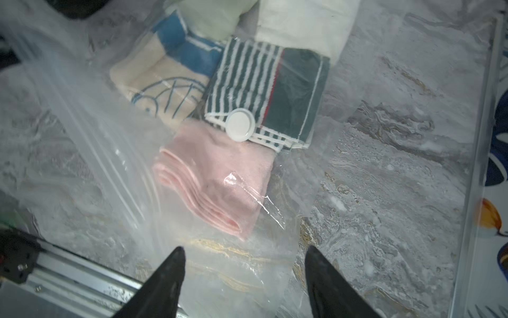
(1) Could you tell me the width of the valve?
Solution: 0.056 m or so.
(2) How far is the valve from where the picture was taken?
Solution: Somewhere near 0.330 m.
